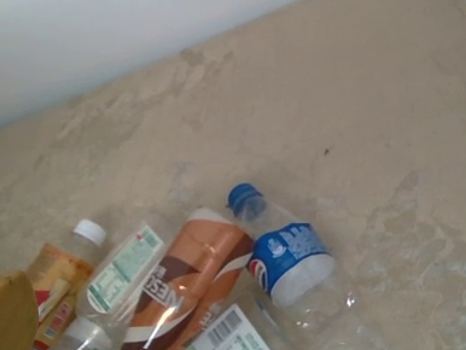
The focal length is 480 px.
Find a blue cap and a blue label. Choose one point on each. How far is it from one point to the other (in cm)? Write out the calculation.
Blue cap: pixel (242, 193), depth ≈ 44.2 cm
Blue label: pixel (279, 250), depth ≈ 37.9 cm
Offset across the image ≈ 4.9 cm
Depth offset = 44.2 − 37.9 = 6.3 cm
Straight-line distance = √(offset across the image² + depth offset²) = √(4.9² + 6.3²) = 8.0 cm
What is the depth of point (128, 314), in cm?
38.2
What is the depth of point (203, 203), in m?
0.488
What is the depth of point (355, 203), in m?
0.436
